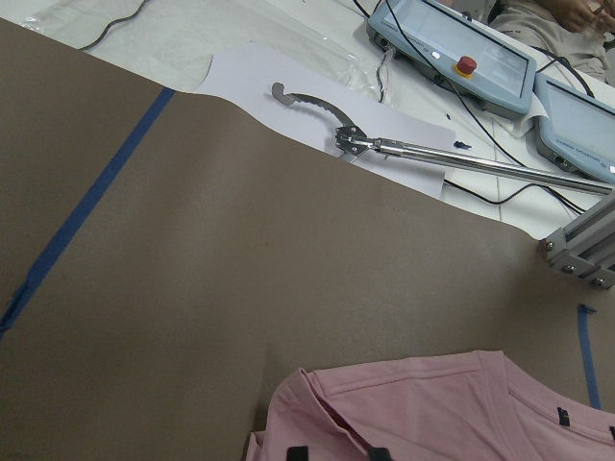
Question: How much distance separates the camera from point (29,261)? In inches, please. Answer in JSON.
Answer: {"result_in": 10.4}

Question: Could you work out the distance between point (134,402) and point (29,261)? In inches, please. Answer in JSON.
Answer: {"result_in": 4.2}

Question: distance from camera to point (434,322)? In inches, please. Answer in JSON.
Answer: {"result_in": 13.2}

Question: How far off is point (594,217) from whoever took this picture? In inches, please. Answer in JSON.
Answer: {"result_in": 14.8}

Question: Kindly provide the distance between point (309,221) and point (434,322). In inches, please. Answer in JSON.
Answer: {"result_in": 4.8}

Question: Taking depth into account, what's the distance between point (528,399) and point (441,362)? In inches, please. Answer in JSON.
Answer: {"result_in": 2.8}

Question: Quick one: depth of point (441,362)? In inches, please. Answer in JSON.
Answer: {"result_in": 12.5}

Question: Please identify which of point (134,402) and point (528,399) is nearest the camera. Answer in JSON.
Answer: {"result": "point (134,402)"}

